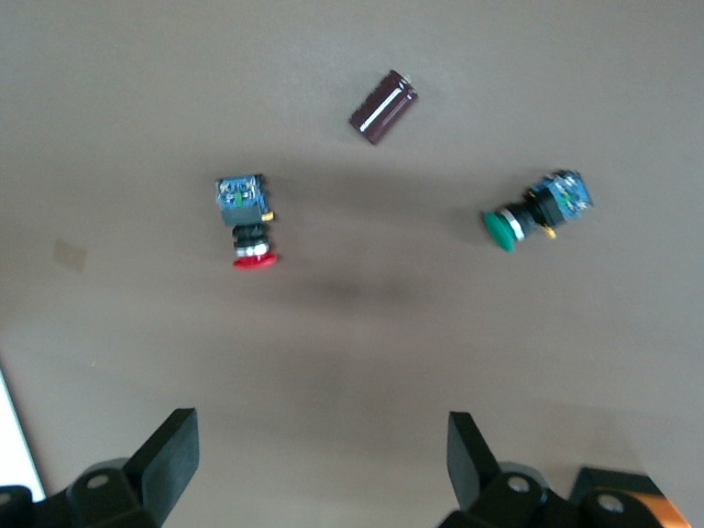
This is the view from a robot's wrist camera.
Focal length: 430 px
To drag the green button at pixel x=536, y=210 across to the dark cylinder at pixel x=384, y=107, does it go up or down in the image? Return JSON.
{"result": "up"}
Keeping the dark cylinder at pixel x=384, y=107 where it is, which way must the green button at pixel x=536, y=210 be moved to reach it, right or left? Return JSON.
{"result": "left"}
